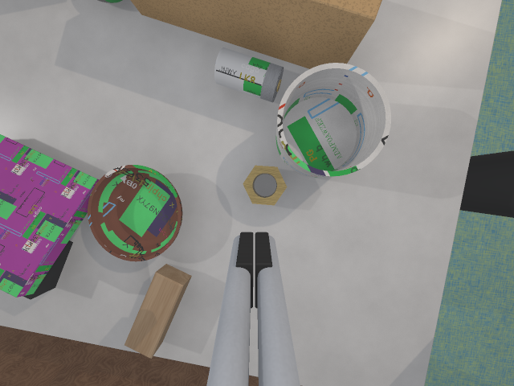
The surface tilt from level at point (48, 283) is 90 degrees.
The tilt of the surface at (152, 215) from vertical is 90 degrees.
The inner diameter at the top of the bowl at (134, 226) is 0.092 m.
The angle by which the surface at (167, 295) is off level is 0 degrees.
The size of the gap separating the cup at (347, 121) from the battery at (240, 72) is 0.014 m.
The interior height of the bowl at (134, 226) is 0.019 m.
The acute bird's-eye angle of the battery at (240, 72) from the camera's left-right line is 19 degrees.
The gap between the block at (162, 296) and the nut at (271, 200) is 0.109 m.
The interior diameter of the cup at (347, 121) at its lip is 0.078 m.
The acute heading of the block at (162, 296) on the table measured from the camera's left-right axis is 66 degrees.
